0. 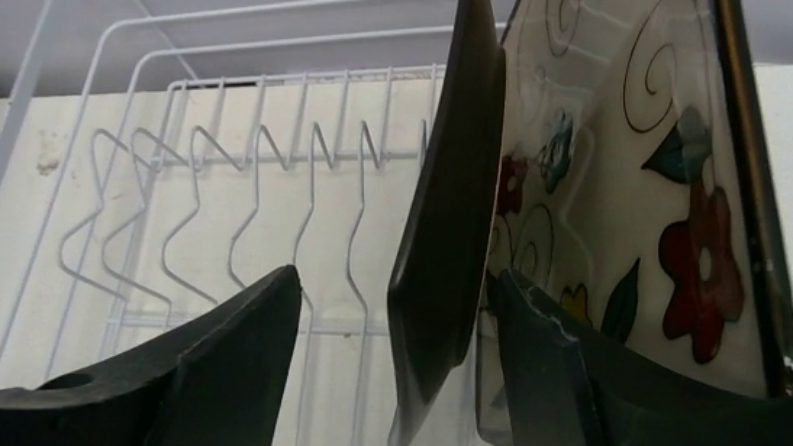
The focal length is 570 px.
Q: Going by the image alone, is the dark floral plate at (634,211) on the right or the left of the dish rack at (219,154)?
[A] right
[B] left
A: A
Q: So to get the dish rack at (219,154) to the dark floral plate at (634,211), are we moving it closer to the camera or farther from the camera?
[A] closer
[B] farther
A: A
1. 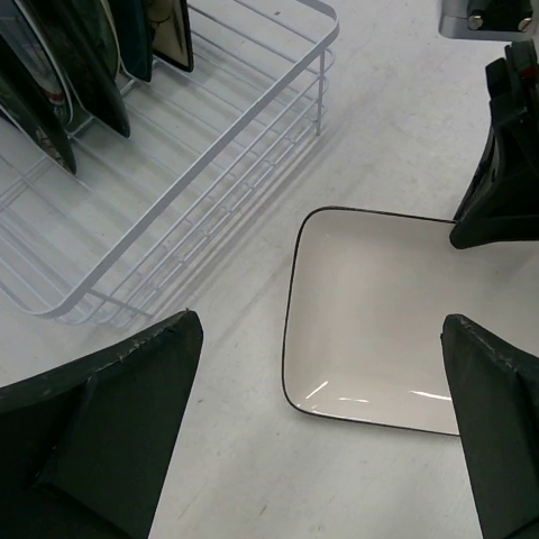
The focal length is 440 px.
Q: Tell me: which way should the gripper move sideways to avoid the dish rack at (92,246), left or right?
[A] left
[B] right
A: B
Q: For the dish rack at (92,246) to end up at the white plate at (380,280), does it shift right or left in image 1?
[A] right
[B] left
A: A
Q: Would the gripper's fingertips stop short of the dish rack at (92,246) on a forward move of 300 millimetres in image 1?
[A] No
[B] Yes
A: A
